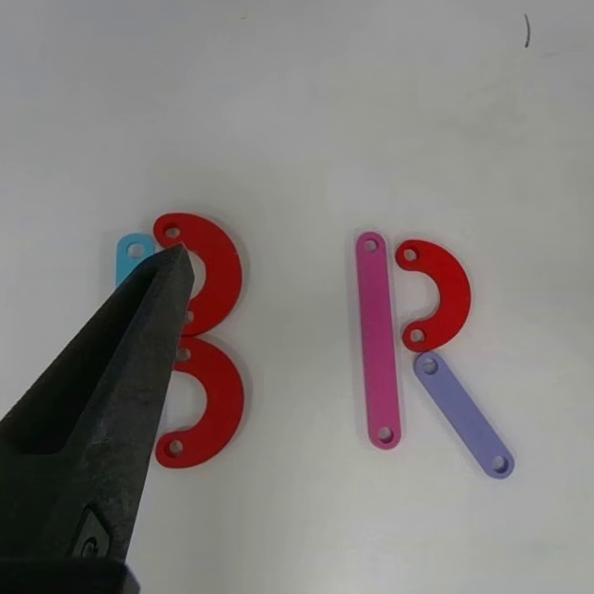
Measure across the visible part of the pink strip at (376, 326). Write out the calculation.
True size ~ 13.0 cm
Endpoints: (370, 231), (385, 449)
Apparent size = sqrt((385 - 370)**2 + (449 - 231)**2) = 219 px
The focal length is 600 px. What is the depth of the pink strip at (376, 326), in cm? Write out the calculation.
Depth = focal length * true size / apparent size = 600 * 13.0 / 219 = 35.6 cm
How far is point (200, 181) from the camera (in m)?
0.361
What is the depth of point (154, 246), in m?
0.342
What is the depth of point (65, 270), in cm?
33.7
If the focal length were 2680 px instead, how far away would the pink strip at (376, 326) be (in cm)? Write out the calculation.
Depth = focal length * true size / apparent size = 2680 * 13.0 / 219 = 159.1 cm
